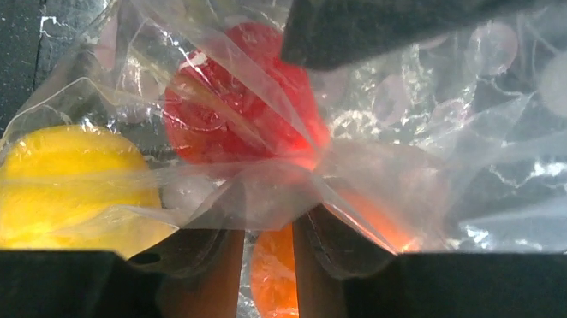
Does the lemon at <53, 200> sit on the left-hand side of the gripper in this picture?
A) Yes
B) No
A
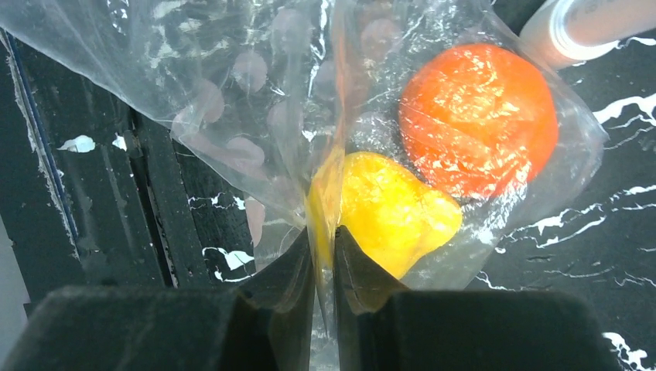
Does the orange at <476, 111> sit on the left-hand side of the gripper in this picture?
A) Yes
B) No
B
